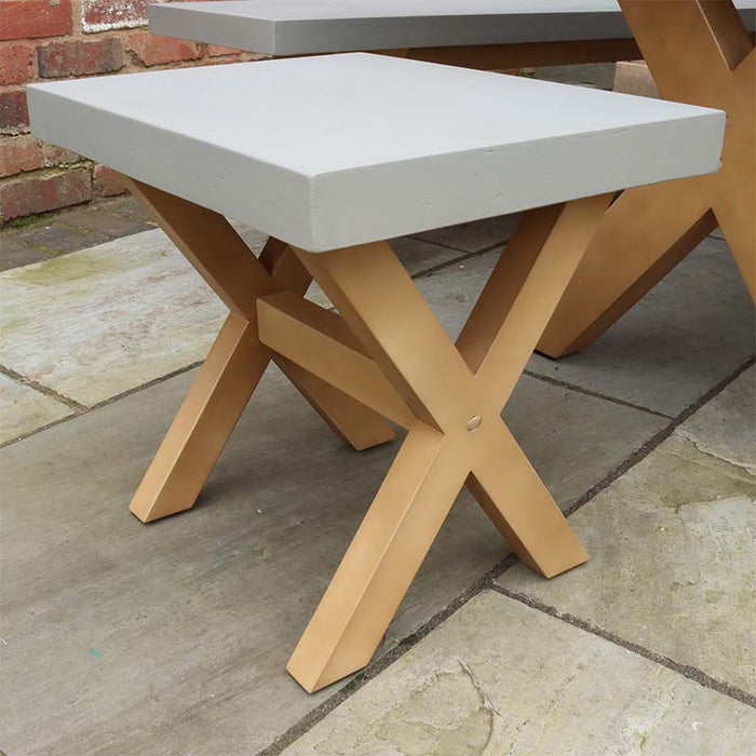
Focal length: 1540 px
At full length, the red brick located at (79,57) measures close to 20 cm.
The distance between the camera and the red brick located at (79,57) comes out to 360 cm.
